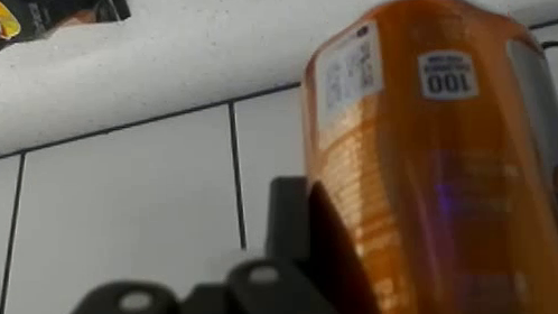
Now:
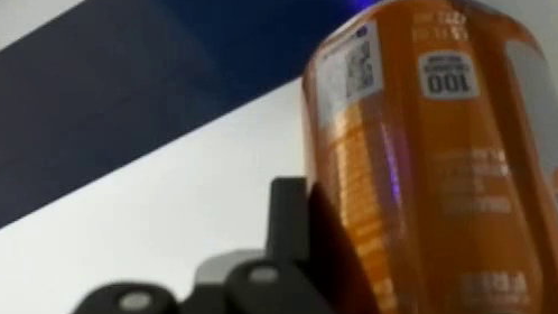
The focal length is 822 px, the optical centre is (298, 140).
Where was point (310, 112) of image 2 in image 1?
moved
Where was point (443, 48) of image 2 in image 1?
moved
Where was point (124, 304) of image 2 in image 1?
on the gripper
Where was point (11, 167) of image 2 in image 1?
out of view
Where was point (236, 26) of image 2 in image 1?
out of view
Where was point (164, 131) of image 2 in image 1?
out of view
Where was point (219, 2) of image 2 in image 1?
out of view
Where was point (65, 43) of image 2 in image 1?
out of view
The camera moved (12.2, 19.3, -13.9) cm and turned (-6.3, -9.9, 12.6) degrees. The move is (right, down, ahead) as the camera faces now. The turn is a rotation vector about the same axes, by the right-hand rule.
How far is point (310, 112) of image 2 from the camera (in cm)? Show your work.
Same point in image 1: it moved, so can't triangulate
Estimated depth ~ 17.0 cm
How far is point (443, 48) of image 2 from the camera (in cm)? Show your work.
Same point in image 1: it moved, so can't triangulate
Estimated depth ~ 15.8 cm
